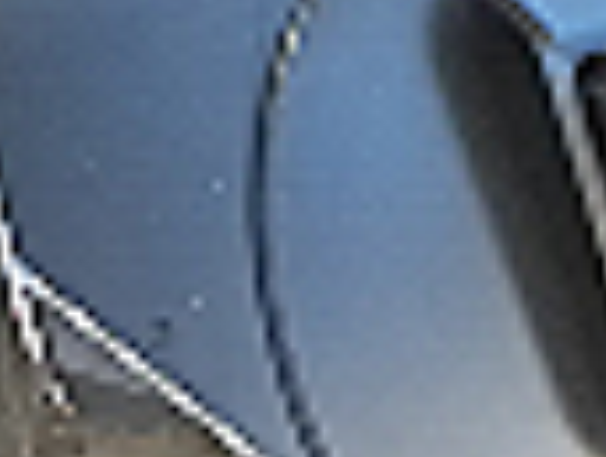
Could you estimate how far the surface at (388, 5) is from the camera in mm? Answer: Roughly 415 mm from the viewpoint.
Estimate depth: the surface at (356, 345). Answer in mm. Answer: I'd say 413 mm.
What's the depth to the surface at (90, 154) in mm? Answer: I'd estimate 407 mm.
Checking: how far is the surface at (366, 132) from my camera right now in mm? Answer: I'd estimate 414 mm.
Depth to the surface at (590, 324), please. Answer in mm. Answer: It's 415 mm away.
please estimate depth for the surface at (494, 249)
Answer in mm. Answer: About 415 mm.
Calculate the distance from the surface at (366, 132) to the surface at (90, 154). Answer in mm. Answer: Close to 117 mm.
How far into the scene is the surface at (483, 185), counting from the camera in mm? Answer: About 416 mm from the camera.
